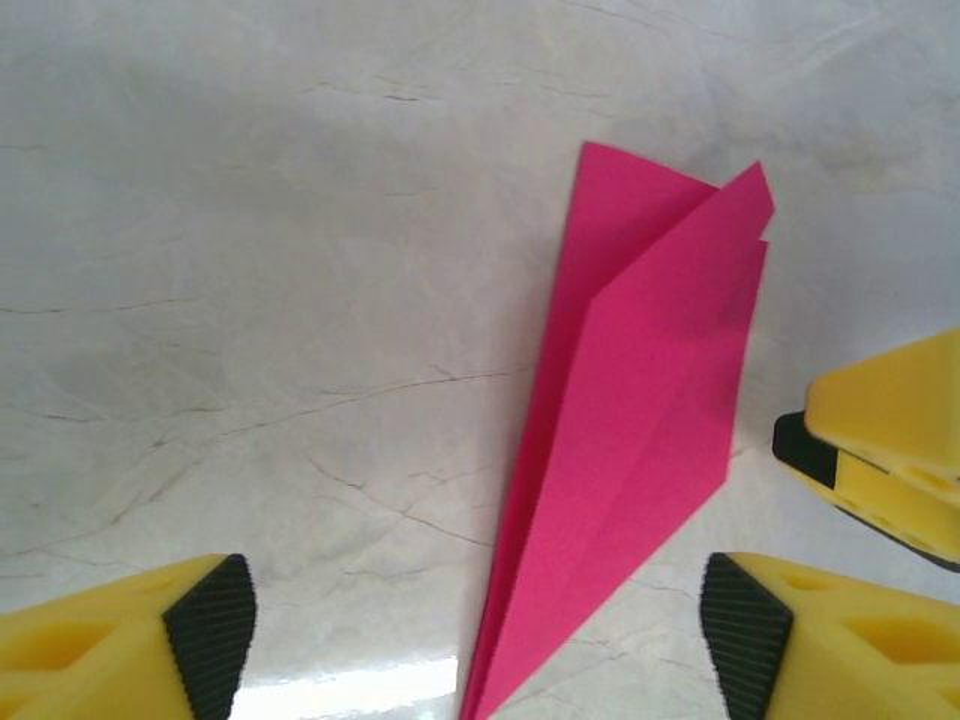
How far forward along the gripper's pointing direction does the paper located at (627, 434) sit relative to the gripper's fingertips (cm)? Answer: Around 9.5 centimeters forward.
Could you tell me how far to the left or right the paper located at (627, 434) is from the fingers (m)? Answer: Approximately 0.051 meters to the right.
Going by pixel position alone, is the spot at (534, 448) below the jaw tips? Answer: No.
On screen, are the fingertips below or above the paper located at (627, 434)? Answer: The fingertips appear below the paper located at (627, 434) in the picture.
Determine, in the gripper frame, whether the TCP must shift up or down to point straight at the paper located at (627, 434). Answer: It's down.
